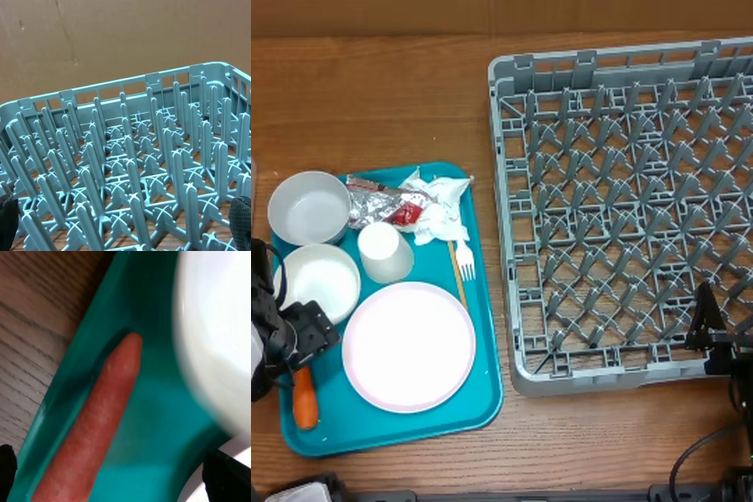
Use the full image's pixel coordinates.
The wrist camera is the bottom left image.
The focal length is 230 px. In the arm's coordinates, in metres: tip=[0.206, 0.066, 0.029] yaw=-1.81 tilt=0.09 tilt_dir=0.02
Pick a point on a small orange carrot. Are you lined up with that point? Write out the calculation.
Small orange carrot: at (95, 424)
Spot straight below the gripper: (109, 431)
Gap right in the picture ≈ -0.007 m
Gap up in the picture ≈ 0.003 m
Picture right, in the arm's axes = (cos(yaw), sin(yaw)) = (cos(-1.81), sin(-1.81)) = (-0.237, -0.972)
Picture up, in the arm's axes = (-sin(yaw), cos(yaw)) = (0.972, -0.237)
Move = gap right × picture right + gap up × picture up = -0.007 × (-0.237, -0.972) + 0.003 × (0.972, -0.237) = (0.005, 0.006) m
New position = tip + move = (0.206, 0.066) + (0.005, 0.006) = (0.211, 0.072) m
Length of the move = √(0.005² + 0.006²) = 0.008 m
Lined up (within 0.02 m)? 0.008 < 0.02, so yes
